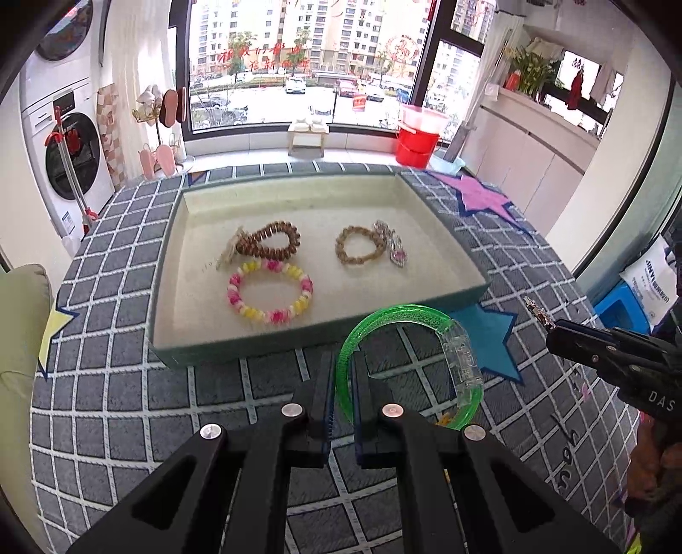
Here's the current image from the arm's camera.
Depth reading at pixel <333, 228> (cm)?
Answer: 28 cm
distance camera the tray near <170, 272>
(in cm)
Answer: 20 cm
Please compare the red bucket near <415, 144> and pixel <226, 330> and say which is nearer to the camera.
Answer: Pixel <226, 330>
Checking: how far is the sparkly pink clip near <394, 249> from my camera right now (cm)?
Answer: 26 cm
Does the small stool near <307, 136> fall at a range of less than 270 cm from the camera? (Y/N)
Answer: Y
